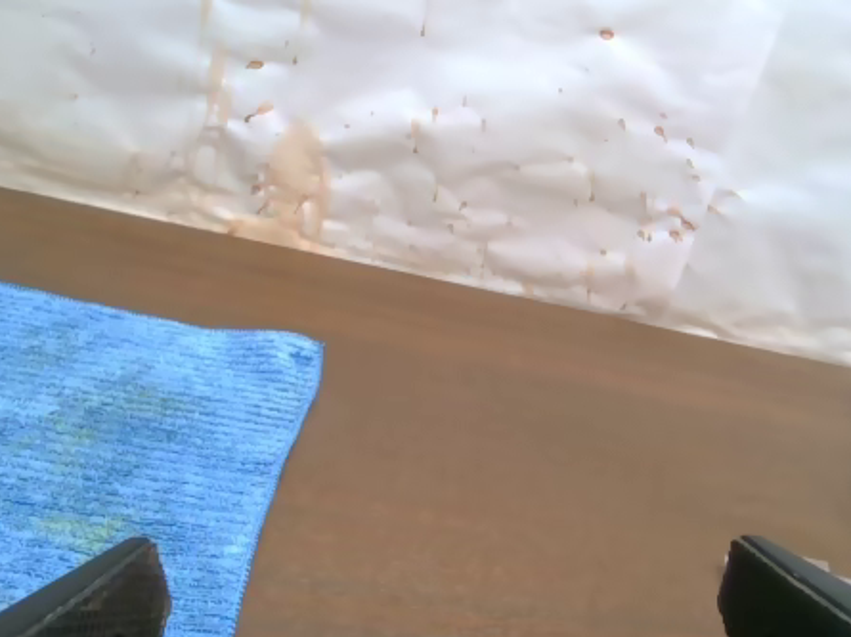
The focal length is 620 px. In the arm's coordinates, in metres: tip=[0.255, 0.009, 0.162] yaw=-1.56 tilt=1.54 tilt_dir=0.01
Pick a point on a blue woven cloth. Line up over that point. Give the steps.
Blue woven cloth: at (56, 423)
Going straight down, the gripper lands: below the image
Gap right in the image ≈ -0.183 m
Gap up in the image ≈ 0.193 m
Image right, in the arm's axes = (cos(yaw), sin(yaw)) = (cos(-1.56), sin(-1.56)) = (0.011, -1.000)
Image up, in the arm's axes = (-sin(yaw), cos(yaw)) = (1.000, 0.011)
Move = gap right * image right + gap up * image up = -0.183 * (0.011, -1.000) + 0.193 * (1.000, 0.011) = (0.191, 0.185) m
New position = tip + move = (0.255, 0.009) + (0.191, 0.185) = (0.446, 0.194) m
Distance to move = sqrt(0.191^2 + 0.185^2) = 0.266 m
Lined up to begin with (within 0.02 m)? 0.266 >= 0.02, so no
